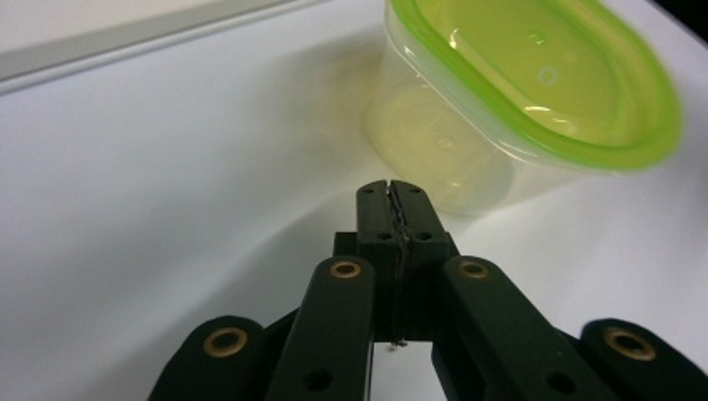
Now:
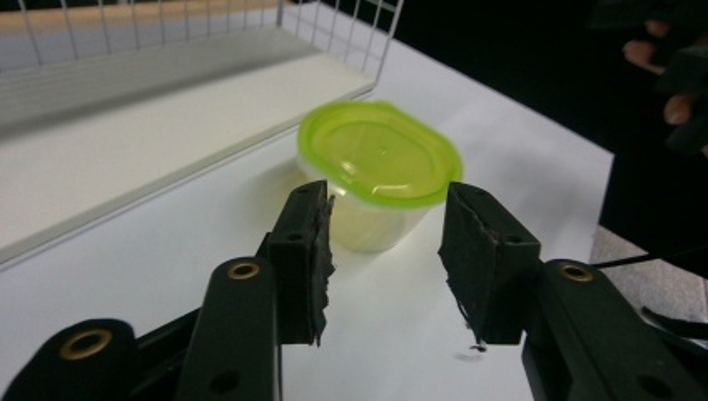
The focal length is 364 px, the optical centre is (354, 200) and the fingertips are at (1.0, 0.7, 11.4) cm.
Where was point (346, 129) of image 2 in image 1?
out of view
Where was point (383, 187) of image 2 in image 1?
[532, 107]
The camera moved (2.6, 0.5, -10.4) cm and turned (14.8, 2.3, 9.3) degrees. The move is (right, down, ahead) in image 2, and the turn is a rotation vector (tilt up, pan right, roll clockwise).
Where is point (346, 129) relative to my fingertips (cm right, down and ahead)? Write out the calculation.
Same point in image 1: out of view, so can't triangulate
Depth by eye ~ 24.2 cm
Right of the camera = (x - centre x) * depth / focal length = (346 - 354) * 24.2 / 364 = -0.5 cm
Down from the camera = (y - centre y) * depth / focal length = (129 - 200) * 24.2 / 364 = -4.7 cm
Offset = (right, down, depth) - fingertips = (-0.5, -4.7, 24.2) - (1.0, 0.7, 11.4) = (-1.5, -5.4, 12.8) cm
Between the fingers? no
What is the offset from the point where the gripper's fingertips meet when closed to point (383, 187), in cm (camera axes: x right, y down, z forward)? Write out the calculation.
Same point in image 1: (532, 107)
Lens distortion: small
Without the rotation = (532, 107) rotated by (-14.8, -2.3, -9.3) degrees = (499, 179)
Disparity in x = 499 - 383 = 116 px
Pixels from centre = 499 - 354 = 145 px
Depth = (focal length * move right - pixels from centre * move ahead) / disparity = (364 * 2.6 - 145 * (-10.4)) / 116 = (946.4 - (-1508)) / 116 = 2454.4 / 116 = 21.2 cm
Right of the camera = (x - centre x) * depth / focal length = (383 - 354) * 21.2 / 364 = 1.7 cm
Down from the camera = (y - centre y) * depth / focal length = (187 - 200) * 21.2 / 364 = -0.8 cm
Offset = (right, down, depth) - fingertips = (1.7, -0.8, 21.2) - (1.0, 0.7, 11.4) = (0.7, -1.5, 9.8) cm
Between the fingers? no
